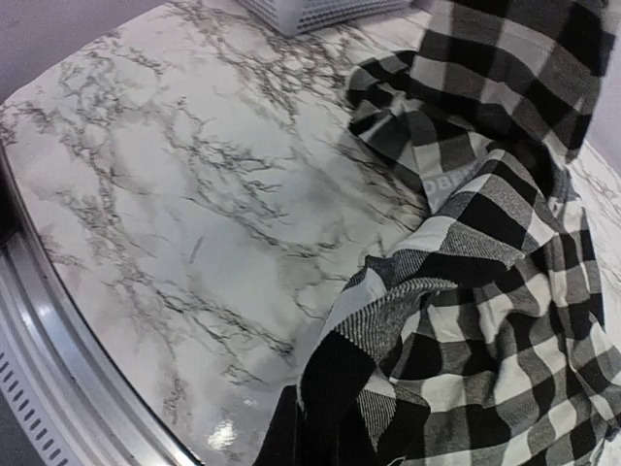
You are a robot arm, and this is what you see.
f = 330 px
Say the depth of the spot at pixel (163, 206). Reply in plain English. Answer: 11.8 inches or so.
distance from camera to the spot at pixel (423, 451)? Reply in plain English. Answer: It's about 8.6 inches away.
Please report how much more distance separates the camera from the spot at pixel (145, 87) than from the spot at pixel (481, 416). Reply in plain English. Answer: Approximately 5.8 inches.
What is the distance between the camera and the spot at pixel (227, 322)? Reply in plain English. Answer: It's about 10.4 inches away.
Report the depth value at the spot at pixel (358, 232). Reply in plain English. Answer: The camera is 12.1 inches from the spot at pixel (358, 232).
